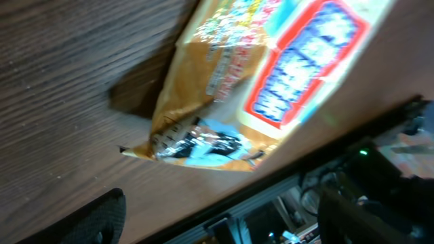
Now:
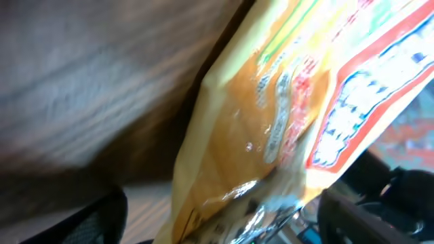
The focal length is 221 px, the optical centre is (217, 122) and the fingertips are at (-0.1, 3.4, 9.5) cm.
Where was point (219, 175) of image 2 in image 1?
[178, 96]
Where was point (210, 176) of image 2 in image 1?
[174, 96]
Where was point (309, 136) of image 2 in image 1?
[246, 87]
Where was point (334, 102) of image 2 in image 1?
[272, 69]
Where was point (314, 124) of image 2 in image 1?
[250, 78]
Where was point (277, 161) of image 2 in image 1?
[214, 95]
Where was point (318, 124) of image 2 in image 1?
[254, 80]
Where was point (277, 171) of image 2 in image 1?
[214, 101]
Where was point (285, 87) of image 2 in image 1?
[228, 52]
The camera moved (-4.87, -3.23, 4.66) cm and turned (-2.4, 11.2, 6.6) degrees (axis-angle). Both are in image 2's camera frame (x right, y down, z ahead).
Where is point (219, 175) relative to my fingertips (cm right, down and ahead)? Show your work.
In image 1: (178, 96)
Lens distortion: small
With the camera's turn undone = (178, 96) rotated by (2.4, -11.2, -6.6) degrees = (127, 92)
Shift in x = 127 - 219 = -92 px
Pixels from centre = 127 - 217 = -90 px
Depth = (focal length * move right - pixels from centre * move ahead) / shift = (221 * (-4.87) - (-90) * 4.66) / (-92) = (-1076.27 - (-419.4)) / (-92) = -656.87 / (-92) = 7.1 cm
Right of the camera = (x - centre x) * depth / focal length = (219 - 217) * 7.1 / 221 = 0.1 cm
Down from the camera = (y - centre y) * depth / focal length = (175 - 122) * 7.1 / 221 = 1.7 cm
From the fingertips = (right, down, depth) - fingertips = (0.1, 1.7, 7.1) - (-0.1, 3.4, 9.5) = (0.2, -1.7, -2.4) cm
Would the fingertips close on that exact spot? no
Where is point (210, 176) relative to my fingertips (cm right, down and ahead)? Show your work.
In image 1: (174, 96)
Lens distortion: small
With the camera's turn undone = (174, 96) rotated by (2.4, -11.2, -6.6) degrees = (123, 93)
Shift in x = 123 - 210 = -87 px
Pixels from centre = 123 - 217 = -94 px
Depth = (focal length * move right - pixels from centre * move ahead) / shift = (221 * (-4.87) - (-94) * 4.66) / (-87) = (-1076.27 - (-438.04)) / (-87) = -638.23 / (-87) = 7.3 cm
Right of the camera = (x - centre x) * depth / focal length = (210 - 217) * 7.3 / 221 = -0.2 cm
Down from the camera = (y - centre y) * depth / focal length = (176 - 122) * 7.3 / 221 = 1.8 cm
From the fingertips = (right, down, depth) - fingertips = (-0.2, 1.8, 7.3) - (-0.1, 3.4, 9.5) = (-0.1, -1.6, -2.2) cm
Would the fingertips close on that exact spot? no
